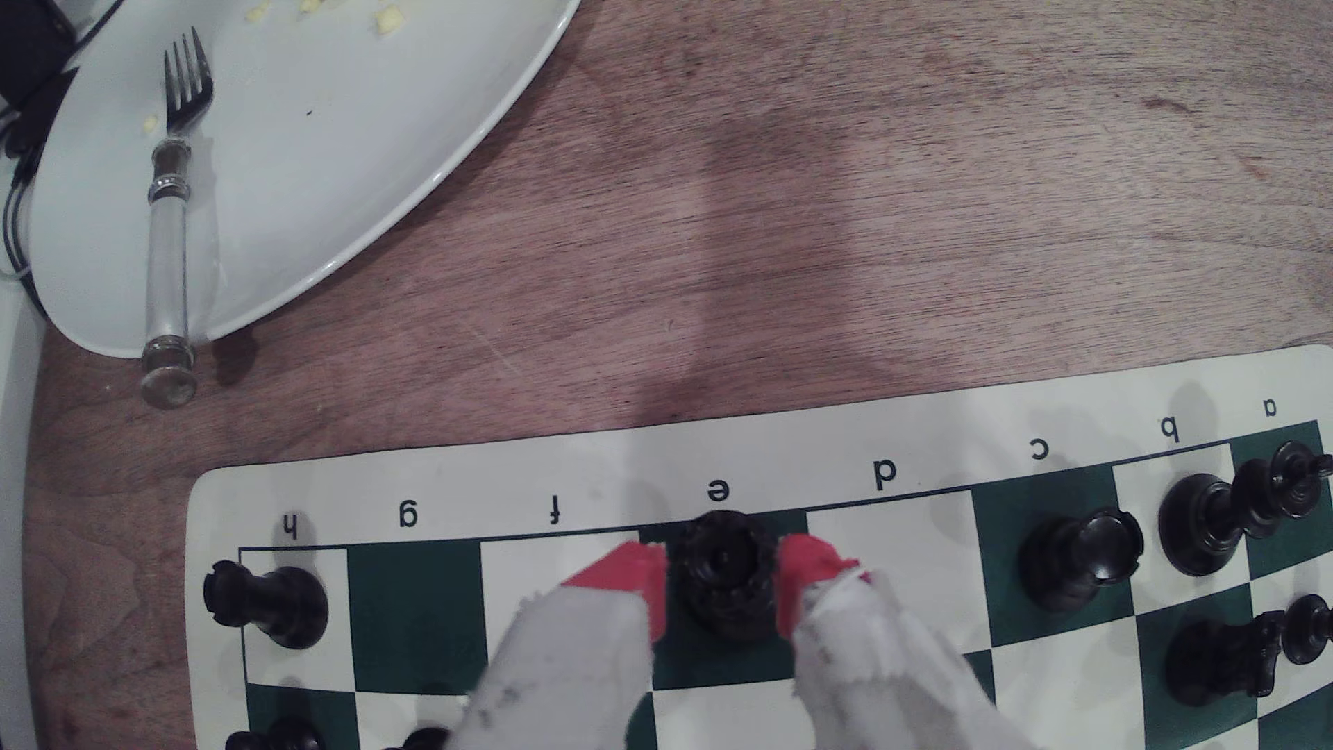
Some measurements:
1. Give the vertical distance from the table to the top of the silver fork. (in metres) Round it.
Its top is 0.04 m up.
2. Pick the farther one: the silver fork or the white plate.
The white plate lies farther out.
